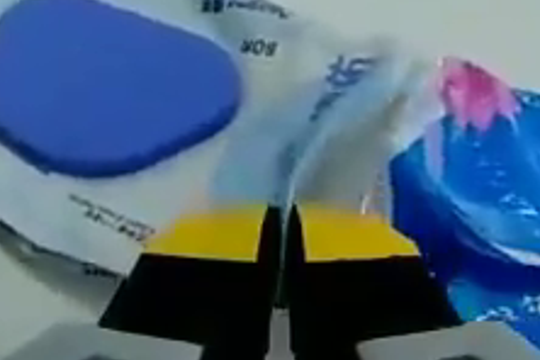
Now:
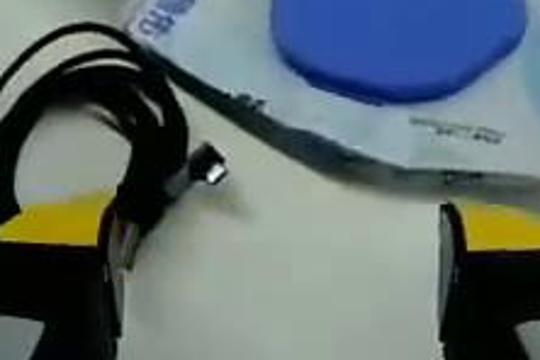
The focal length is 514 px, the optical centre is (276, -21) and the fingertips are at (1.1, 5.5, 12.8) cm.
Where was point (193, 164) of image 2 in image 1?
out of view
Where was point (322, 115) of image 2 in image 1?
out of view
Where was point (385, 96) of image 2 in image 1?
[52, 164]
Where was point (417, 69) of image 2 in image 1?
[92, 141]
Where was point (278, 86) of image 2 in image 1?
out of view
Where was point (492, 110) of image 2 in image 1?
[156, 202]
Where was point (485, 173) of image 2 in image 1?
[111, 272]
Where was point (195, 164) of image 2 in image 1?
out of view
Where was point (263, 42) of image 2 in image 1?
out of view
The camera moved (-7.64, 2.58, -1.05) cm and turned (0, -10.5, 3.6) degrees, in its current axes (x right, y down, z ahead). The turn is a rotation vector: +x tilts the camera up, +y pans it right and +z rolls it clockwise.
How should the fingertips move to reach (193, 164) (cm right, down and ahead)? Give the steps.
Match in image 1: out of view, so can't triangulate
Depth by eye ≈ 17.1 cm
Right of the camera ≈ -3.0 cm
Down from the camera ≈ 6.5 cm
From the fingertips = (right, down, depth) - fingertips = (-3.0, 6.5, 17.1) - (1.1, 5.5, 12.8) = (-4.1, 1.0, 4.3) cm
Would the fingertips close on that exact spot? no
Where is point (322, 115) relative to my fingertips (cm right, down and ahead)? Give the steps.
Match in image 1: out of view, so can't triangulate
Depth by eye ≈ 17.2 cm
Right of the camera ≈ 1.6 cm
Down from the camera ≈ 4.7 cm
From the fingertips = (right, down, depth) - fingertips = (1.6, 4.7, 17.2) - (1.1, 5.5, 12.8) = (0.5, -0.8, 4.4) cm
Would the fingertips close on that exact spot? no
